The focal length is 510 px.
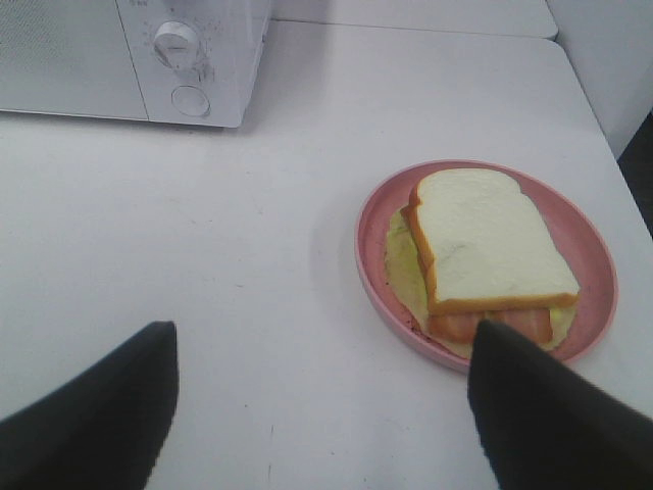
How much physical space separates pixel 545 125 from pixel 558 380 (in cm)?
53.7

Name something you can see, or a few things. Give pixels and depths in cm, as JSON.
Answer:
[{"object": "sandwich", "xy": [490, 250], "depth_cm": 38.4}, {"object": "pink plate", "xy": [597, 265], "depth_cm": 41.9}]

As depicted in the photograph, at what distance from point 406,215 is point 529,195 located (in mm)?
121

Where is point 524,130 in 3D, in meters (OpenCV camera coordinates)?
(0.218, -0.104, 0.561)

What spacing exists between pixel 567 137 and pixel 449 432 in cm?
36.0

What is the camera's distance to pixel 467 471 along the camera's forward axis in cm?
33.5

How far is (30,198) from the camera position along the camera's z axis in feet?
1.54

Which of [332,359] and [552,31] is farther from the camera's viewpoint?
[552,31]

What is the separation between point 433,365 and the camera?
379mm

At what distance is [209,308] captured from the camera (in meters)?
0.40

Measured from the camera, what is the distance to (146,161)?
50.5cm

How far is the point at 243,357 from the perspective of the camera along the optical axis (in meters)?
0.38

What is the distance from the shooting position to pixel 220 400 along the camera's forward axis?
0.36 metres

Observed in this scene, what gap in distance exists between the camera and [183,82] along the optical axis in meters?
0.48

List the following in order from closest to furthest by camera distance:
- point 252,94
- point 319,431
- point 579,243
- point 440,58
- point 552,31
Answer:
point 319,431 < point 579,243 < point 252,94 < point 440,58 < point 552,31

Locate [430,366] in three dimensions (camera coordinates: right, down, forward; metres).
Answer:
(0.077, 0.105, 0.379)

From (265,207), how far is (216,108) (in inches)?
4.47

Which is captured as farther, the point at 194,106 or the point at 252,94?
the point at 252,94
